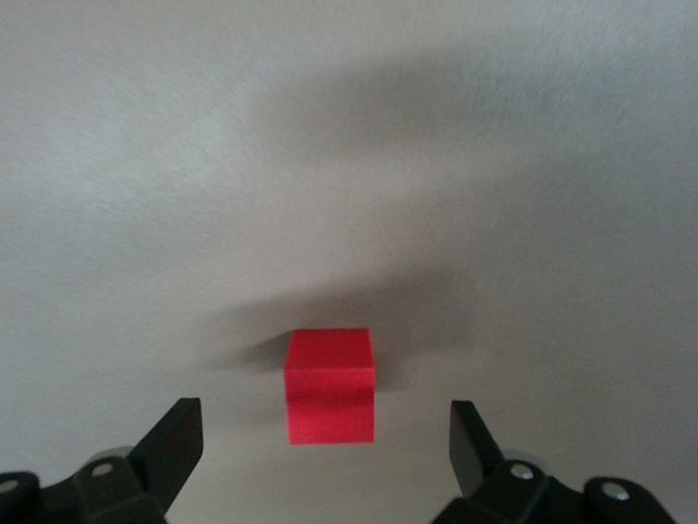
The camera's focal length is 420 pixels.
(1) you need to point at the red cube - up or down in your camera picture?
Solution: up
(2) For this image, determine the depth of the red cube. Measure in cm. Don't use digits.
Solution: sixteen centimetres
